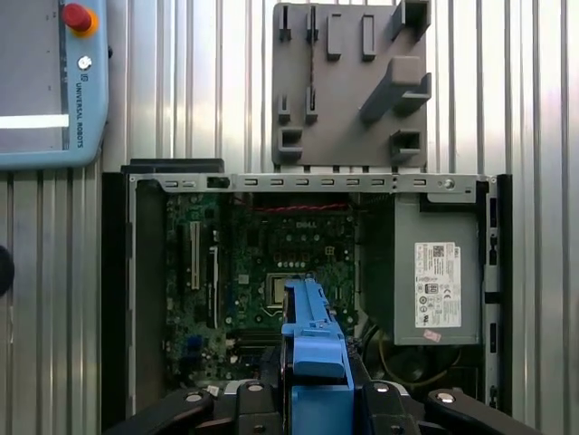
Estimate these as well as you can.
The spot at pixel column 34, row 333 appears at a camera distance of 47.2 cm.
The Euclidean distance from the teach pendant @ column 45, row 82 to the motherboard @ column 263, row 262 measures 35.4 cm.
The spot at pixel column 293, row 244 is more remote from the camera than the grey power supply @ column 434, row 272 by 13.7 cm.
